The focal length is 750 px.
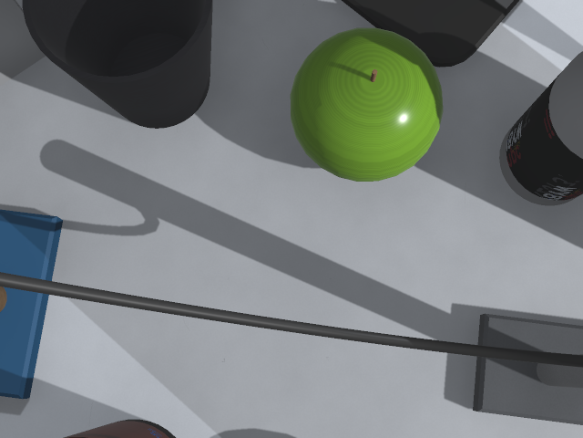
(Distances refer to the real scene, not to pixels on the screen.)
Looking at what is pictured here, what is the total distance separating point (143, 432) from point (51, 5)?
21.6 centimetres

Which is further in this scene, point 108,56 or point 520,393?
point 108,56

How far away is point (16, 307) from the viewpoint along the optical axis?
41.5 cm

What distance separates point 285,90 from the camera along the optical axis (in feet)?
1.492

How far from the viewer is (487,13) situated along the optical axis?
45.3 centimetres

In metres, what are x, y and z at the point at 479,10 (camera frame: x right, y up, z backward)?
(0.113, 0.125, -0.453)

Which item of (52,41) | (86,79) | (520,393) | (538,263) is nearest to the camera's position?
(86,79)

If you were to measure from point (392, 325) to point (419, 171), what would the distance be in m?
0.092

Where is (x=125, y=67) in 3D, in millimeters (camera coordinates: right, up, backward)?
(-100, 91, -454)

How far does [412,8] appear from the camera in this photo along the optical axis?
0.454 meters

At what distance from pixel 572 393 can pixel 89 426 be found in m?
0.264

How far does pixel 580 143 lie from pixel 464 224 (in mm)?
107

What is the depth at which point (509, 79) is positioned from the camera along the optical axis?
0.455 meters

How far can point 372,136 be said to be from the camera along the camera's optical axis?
0.377 m

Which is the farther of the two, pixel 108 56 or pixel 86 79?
pixel 108 56

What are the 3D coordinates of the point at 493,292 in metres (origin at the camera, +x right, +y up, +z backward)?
(0.115, -0.042, -0.431)

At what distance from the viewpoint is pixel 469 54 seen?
45.0 centimetres

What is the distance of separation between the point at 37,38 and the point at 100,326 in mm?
165

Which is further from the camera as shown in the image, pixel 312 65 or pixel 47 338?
pixel 47 338

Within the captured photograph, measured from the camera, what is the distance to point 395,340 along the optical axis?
0.303 meters

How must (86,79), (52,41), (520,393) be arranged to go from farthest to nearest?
1. (520,393)
2. (52,41)
3. (86,79)

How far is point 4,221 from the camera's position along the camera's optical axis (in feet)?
1.393

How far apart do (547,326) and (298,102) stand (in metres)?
0.182
